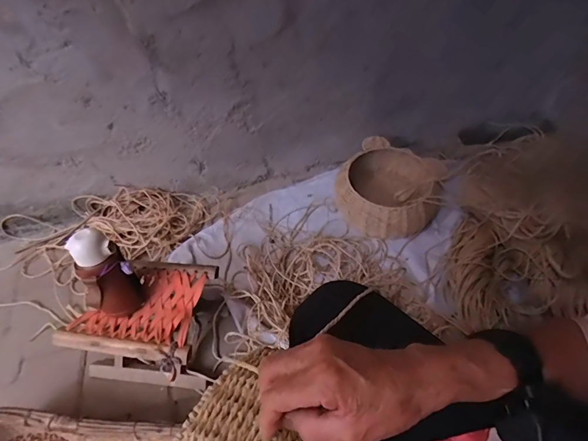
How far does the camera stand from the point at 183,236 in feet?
3.741

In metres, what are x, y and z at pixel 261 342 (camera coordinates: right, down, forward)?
(-0.077, 0.289, 0.862)

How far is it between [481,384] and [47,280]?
3.806ft

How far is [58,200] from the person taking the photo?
3.712 ft

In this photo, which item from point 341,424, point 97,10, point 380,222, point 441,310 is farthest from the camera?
point 380,222

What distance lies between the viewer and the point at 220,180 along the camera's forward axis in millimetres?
1265

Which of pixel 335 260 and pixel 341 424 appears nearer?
pixel 341 424

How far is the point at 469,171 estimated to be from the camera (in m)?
1.111

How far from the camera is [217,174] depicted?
1245 millimetres

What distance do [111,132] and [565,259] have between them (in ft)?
4.063

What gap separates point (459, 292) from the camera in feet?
2.829

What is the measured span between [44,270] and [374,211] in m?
0.986

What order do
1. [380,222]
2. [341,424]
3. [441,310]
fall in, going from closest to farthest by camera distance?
[341,424] < [441,310] < [380,222]

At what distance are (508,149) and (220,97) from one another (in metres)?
1.090

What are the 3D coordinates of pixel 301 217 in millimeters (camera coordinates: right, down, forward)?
(25, -10, 1157)

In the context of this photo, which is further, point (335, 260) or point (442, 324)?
point (335, 260)

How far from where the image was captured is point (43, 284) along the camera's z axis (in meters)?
1.050

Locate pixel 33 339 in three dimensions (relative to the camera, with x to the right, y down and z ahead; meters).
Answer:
(-0.677, 0.308, 0.948)

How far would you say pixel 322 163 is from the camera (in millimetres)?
1361

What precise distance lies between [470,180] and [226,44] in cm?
75.4

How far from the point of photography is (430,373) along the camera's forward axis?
267 mm

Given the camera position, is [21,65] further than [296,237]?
No

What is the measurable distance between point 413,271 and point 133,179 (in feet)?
2.967
